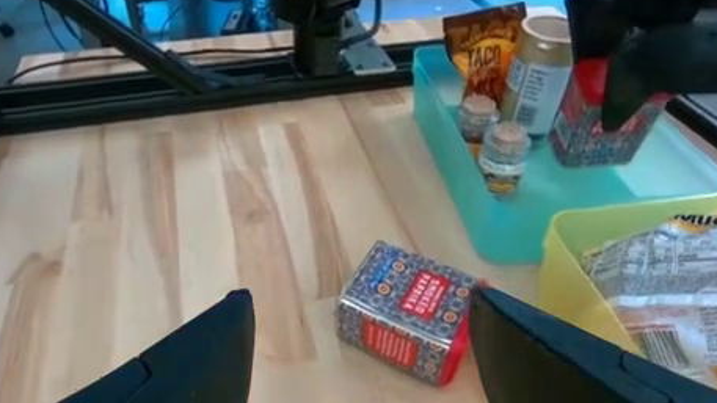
Need depth of the spot at (x=642, y=254) from the camera.
A. 67.0cm
B. 14.4cm
C. 6.7cm
D. 31.1cm
Answer: D.
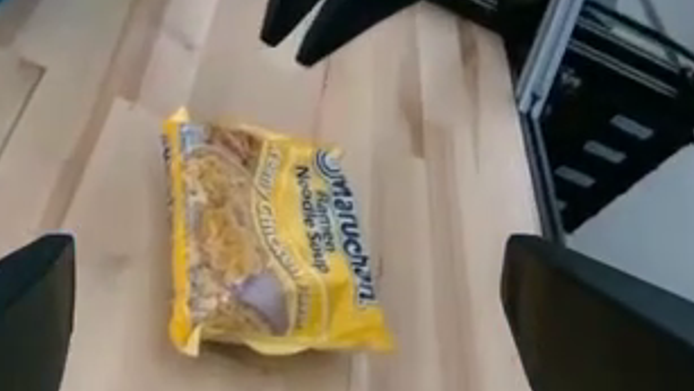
Need depth of the spot at (x=317, y=274) from the camera.
A. 37.5cm
B. 75.8cm
Answer: A.
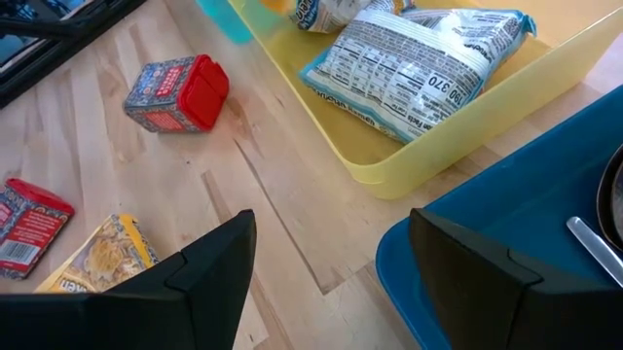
Need depth of the spot at (x=96, y=165) from the camera.
A. 12.6cm
B. 35.8cm
C. 21.3cm
Answer: B.
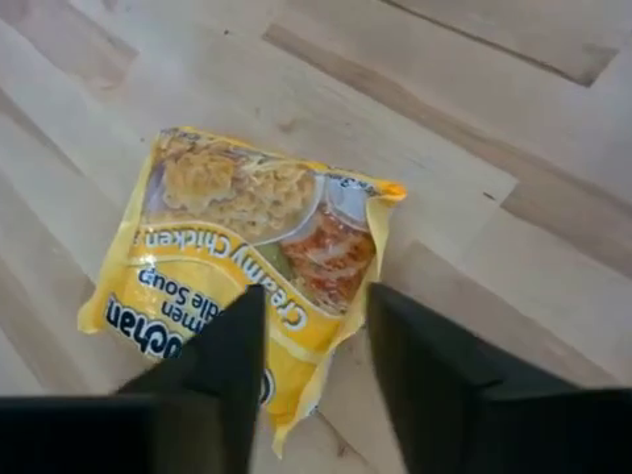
Need depth of the spot at (x=7, y=79) from the camera.
A. 16.4cm
B. 32.2cm
Answer: B.
